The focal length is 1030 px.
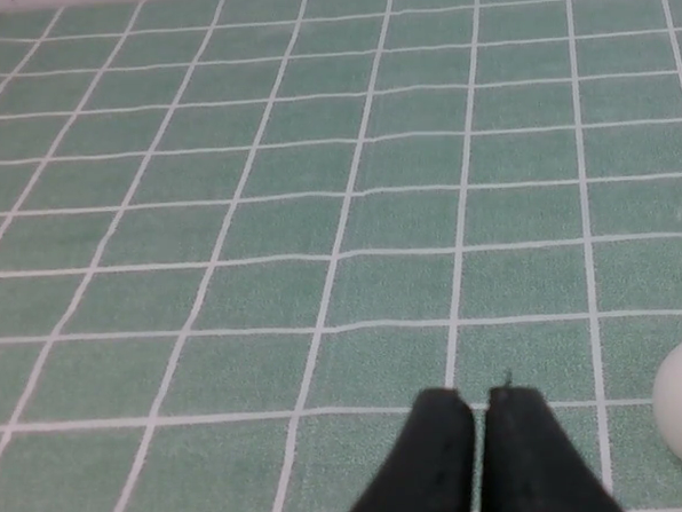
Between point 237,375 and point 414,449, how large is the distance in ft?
0.786

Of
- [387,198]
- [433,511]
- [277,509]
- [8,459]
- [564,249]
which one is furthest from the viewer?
[387,198]

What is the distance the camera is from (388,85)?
0.458 meters

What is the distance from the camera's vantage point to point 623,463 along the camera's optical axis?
286mm

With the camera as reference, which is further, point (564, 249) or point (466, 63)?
point (466, 63)

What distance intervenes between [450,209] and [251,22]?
7.45 inches

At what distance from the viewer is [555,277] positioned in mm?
347

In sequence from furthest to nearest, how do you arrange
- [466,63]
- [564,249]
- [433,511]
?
[466,63]
[564,249]
[433,511]

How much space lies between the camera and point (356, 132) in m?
0.432

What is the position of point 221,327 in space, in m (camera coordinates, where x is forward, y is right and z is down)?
(0.353, -0.040, 0.024)

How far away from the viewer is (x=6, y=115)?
1.572 ft

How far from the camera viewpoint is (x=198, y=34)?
20.33 inches

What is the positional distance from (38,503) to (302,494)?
0.075 meters

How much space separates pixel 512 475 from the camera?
9.3 cm

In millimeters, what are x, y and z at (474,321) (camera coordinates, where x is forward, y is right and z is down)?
(337, 44, 22)

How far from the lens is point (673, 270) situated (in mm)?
341

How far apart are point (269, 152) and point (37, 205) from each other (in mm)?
92

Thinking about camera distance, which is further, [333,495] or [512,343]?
[512,343]

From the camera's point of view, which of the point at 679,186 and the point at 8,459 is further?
the point at 679,186

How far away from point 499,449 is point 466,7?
1.424 feet

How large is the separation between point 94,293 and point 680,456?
208 millimetres

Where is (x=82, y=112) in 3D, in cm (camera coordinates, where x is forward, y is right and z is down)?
(47.2, -11.4, -6.4)

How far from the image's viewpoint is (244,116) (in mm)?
453
